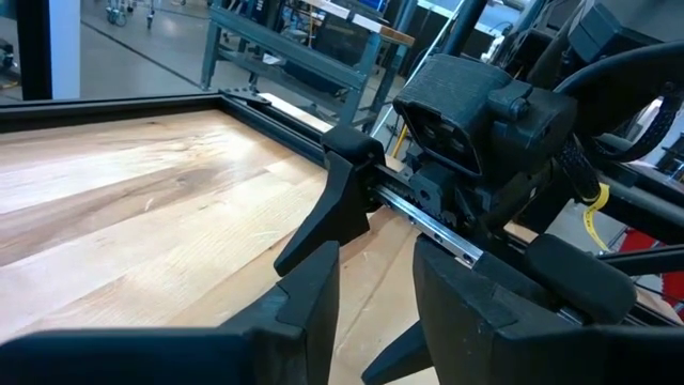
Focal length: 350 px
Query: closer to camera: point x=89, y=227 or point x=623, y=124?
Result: point x=623, y=124
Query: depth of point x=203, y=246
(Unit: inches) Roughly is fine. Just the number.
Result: 11
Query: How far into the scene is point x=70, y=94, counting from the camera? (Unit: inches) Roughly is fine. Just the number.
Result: 51
